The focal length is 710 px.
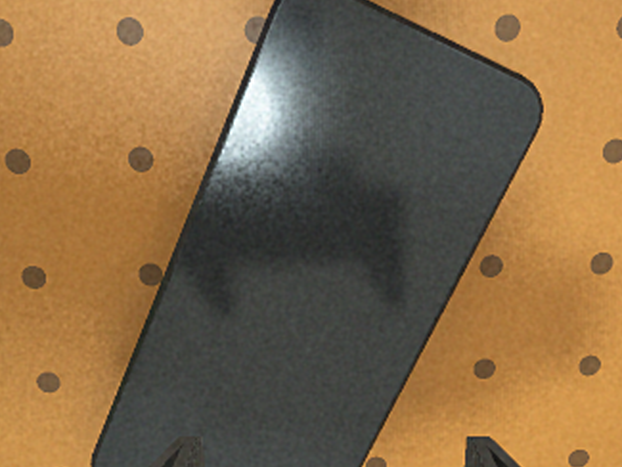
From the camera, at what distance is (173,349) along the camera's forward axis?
18.7 cm

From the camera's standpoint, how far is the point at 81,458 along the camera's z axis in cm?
20.3

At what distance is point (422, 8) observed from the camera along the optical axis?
177mm

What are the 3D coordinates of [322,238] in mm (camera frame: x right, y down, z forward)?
(3, 1, 181)

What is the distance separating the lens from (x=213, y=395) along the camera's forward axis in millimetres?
191

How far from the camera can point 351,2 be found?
168mm

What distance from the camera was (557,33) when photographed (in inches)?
7.06

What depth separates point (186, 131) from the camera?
18.1cm

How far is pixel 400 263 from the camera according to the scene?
0.184 metres

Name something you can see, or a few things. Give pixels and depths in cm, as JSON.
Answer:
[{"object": "phone", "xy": [316, 259], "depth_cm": 18.2}]
